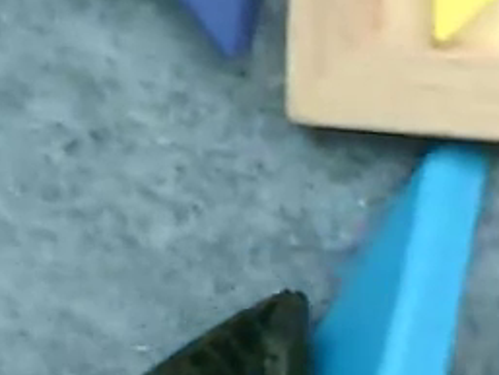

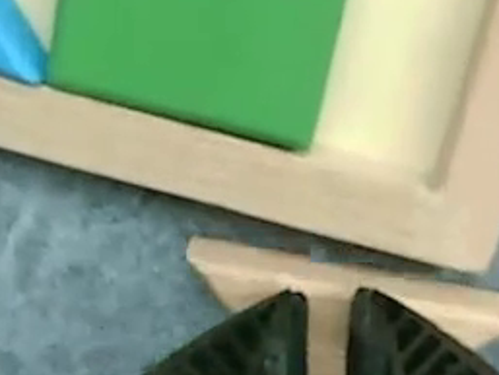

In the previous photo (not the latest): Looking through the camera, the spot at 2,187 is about 128 millimetres away.
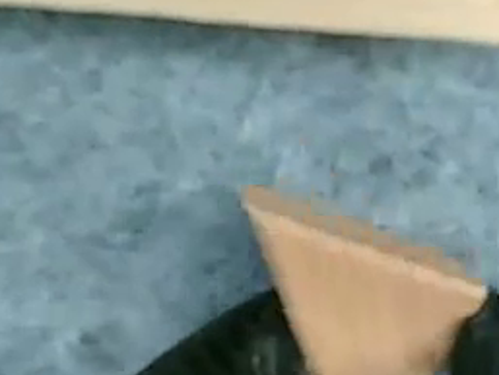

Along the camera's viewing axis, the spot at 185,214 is 108 millimetres out.
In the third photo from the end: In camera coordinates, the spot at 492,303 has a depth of 116 millimetres.
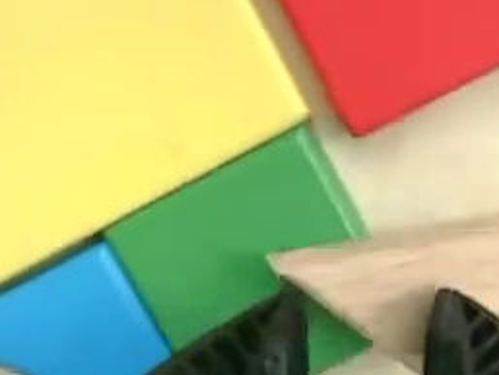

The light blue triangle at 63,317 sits 139 millimetres from the camera.
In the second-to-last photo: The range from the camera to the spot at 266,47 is 93 millimetres.
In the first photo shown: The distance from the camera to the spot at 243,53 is 113 millimetres.
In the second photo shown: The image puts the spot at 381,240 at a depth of 116 millimetres.
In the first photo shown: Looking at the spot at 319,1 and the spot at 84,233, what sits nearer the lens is the spot at 319,1.
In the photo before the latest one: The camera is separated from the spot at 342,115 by 98 millimetres.
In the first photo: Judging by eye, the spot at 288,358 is 108 millimetres from the camera.
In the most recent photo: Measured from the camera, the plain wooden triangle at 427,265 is 122 millimetres away.
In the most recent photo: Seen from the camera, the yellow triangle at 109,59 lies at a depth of 127 millimetres.
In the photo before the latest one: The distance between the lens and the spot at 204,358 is 106 millimetres.
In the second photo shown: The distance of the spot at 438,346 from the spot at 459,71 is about 36 millimetres.
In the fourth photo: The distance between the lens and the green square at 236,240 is 132 millimetres.
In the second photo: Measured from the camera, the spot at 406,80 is 113 millimetres away.
